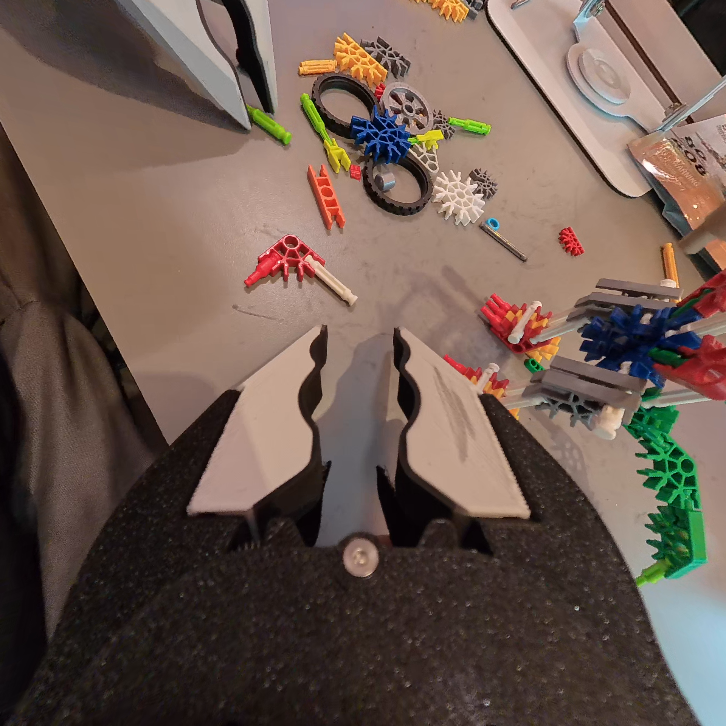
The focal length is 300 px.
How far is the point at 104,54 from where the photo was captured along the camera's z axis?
15.5 centimetres

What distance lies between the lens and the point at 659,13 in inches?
15.85

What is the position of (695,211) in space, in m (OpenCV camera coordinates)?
(0.291, -0.133, 0.267)

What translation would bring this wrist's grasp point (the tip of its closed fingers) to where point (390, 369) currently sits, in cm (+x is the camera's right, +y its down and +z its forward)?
(1.4, 1.8, 0.8)

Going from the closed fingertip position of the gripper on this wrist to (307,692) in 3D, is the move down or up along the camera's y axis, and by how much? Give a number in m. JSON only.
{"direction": "down", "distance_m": 0.056}

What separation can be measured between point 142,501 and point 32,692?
0.089 feet

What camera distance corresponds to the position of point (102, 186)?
0.140 meters

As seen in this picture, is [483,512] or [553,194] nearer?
[483,512]

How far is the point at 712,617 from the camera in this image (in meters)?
0.180

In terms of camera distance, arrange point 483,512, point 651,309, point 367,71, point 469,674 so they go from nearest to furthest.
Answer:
point 469,674 → point 483,512 → point 651,309 → point 367,71

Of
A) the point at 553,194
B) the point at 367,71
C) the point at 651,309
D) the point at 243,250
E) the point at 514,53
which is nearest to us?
the point at 651,309

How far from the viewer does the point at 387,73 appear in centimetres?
21.5

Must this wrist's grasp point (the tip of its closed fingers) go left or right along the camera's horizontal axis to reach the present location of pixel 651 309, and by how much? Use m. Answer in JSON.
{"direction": "right", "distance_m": 0.117}

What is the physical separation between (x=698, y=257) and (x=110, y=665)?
1.430 ft

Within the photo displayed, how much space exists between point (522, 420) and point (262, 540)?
0.159 meters

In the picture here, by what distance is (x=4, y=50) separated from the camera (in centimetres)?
14.1

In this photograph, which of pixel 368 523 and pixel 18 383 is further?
pixel 18 383

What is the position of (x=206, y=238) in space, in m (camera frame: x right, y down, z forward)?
(-0.076, -0.061, 0.148)

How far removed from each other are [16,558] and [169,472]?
0.160 metres

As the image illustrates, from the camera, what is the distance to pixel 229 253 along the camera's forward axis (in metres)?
0.150

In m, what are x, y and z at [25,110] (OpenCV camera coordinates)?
(-0.152, -0.114, 0.137)

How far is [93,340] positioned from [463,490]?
262mm

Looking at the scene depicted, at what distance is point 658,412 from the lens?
13.0 cm

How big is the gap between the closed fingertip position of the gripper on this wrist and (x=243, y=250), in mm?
73

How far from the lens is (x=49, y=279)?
0.702 feet

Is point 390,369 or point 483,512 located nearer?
point 483,512

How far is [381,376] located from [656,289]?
0.407 ft
